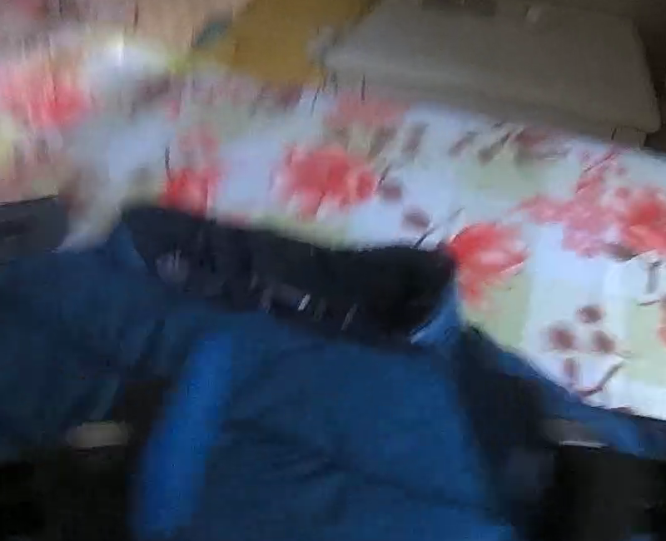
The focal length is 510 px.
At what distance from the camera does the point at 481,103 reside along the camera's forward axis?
733mm

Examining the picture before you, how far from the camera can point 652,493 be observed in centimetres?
6.7

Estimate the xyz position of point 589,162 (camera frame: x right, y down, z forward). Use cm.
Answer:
(20.6, -8.2, 37.0)

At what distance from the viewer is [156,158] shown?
0.42 m

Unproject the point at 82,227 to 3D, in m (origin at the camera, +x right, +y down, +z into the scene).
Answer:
(-0.196, -0.029, 0.371)

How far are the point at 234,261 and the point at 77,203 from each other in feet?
0.59

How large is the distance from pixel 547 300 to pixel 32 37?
2.010 feet

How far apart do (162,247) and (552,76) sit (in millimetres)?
661

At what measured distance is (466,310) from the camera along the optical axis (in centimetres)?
30.4

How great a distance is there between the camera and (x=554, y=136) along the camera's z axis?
393 mm

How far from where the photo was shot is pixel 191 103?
1.518ft

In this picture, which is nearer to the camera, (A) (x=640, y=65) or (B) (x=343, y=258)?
(B) (x=343, y=258)

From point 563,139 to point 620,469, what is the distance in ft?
1.24

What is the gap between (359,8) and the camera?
920mm

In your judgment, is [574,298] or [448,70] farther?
[448,70]

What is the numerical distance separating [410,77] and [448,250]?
50.4 centimetres

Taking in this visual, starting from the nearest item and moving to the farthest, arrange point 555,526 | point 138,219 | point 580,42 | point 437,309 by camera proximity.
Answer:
point 555,526 < point 437,309 < point 138,219 < point 580,42

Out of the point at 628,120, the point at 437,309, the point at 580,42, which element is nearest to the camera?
the point at 437,309

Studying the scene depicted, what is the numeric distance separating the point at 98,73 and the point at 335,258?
378 millimetres

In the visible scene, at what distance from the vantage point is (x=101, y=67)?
497 millimetres

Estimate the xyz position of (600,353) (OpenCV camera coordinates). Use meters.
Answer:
(0.158, 0.053, 0.275)

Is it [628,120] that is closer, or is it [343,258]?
[343,258]

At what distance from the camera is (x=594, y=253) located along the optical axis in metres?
0.32
